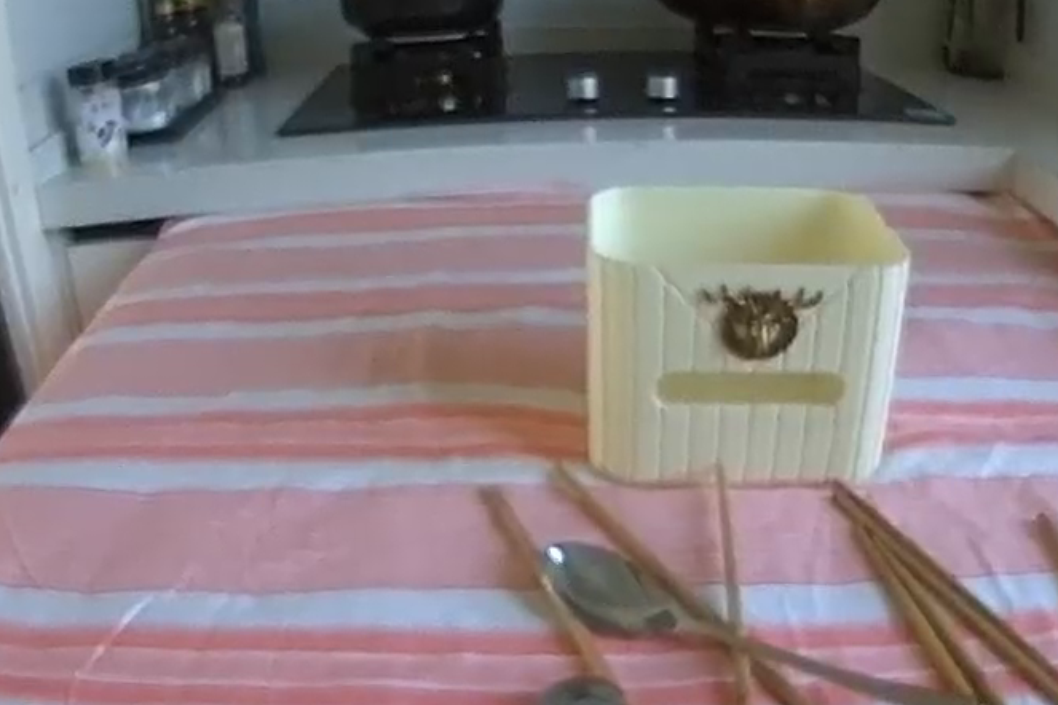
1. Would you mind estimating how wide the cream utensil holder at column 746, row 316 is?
roughly 15.4 cm
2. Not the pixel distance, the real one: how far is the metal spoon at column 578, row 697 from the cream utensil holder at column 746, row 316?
Around 19.5 cm, point to point.
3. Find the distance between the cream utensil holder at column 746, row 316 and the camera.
45.4 cm from the camera.
